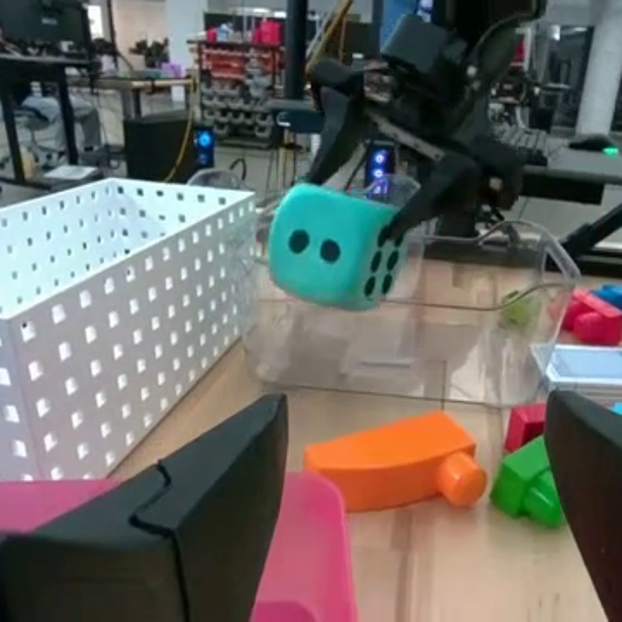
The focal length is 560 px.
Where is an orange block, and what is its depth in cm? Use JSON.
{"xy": [398, 463], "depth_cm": 31.2}
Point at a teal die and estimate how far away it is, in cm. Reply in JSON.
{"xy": [334, 261], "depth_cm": 38.7}
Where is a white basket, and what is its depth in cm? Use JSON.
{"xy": [23, 327], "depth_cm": 25.2}
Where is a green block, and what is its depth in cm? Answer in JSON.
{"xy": [526, 493], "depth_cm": 31.0}
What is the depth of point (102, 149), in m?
3.836
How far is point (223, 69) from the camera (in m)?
3.886
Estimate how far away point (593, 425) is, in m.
0.088
